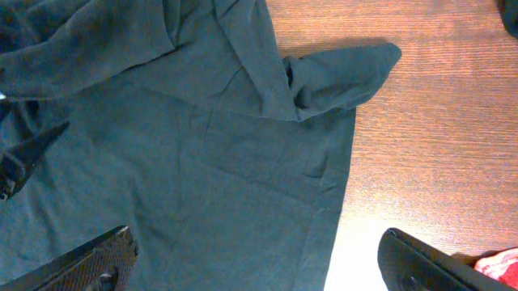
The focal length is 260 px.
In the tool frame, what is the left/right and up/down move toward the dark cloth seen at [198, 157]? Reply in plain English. To center the dark cloth seen at [198, 157] on the tool axis, the gripper moves 2.7 in to the left and 2.7 in down.
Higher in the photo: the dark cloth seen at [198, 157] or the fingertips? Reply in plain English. The dark cloth seen at [198, 157] is higher in the photo.
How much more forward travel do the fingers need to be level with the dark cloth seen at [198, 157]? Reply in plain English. The fingertips would come level with the dark cloth seen at [198, 157] after a forward move of 7.9 in.
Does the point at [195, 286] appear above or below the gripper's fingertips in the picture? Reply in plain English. The point at [195, 286] appears below the gripper's fingertips in the picture.
